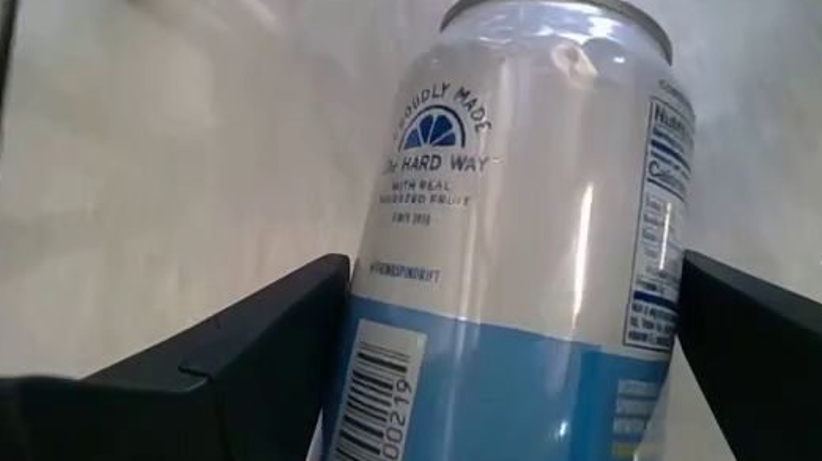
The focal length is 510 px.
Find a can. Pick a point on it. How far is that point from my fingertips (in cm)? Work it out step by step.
Where the fingertips would meet: pixel (512, 272), depth ≈ 10.9 cm
Can: pixel (509, 328), depth ≈ 7.5 cm
Forward = object depth − fingertip depth = 7.5 − 10.9 = -3.4 cm
Right of the fingertips ≈ -0.4 cm
Down from the fingertips ≈ 0.2 cm
Total distance = √(forward² + right² + down²) = √((-3.4)² + (-0.4)² + 0.2²) = 3.4 cm
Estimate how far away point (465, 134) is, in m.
0.08
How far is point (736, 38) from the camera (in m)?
0.14
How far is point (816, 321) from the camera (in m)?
0.07
